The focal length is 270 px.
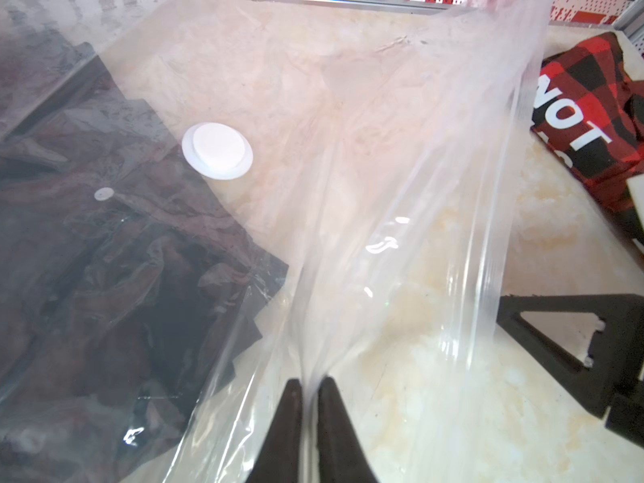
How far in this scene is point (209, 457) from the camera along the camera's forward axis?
6.40 inches

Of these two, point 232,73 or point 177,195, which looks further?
point 232,73

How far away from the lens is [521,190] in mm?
307

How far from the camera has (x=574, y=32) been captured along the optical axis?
1.514 ft

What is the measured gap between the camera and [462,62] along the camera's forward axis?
0.366 m

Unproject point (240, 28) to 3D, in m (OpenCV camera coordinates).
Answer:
(-0.096, -0.231, 0.306)

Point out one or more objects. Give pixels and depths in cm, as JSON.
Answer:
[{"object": "vacuum bag", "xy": [399, 188], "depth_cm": 27.1}]

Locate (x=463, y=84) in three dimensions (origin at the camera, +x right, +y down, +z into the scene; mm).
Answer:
(176, -185, 349)

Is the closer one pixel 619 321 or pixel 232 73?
pixel 619 321

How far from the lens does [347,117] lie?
0.953 feet

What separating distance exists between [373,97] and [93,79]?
10.64 inches

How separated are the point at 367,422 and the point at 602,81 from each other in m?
0.441

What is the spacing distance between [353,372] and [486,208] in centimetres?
20.8

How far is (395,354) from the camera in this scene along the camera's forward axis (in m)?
0.216

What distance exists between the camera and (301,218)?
237 millimetres

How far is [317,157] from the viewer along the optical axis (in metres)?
0.264

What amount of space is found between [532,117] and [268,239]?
0.352 m

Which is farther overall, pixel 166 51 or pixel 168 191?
pixel 166 51
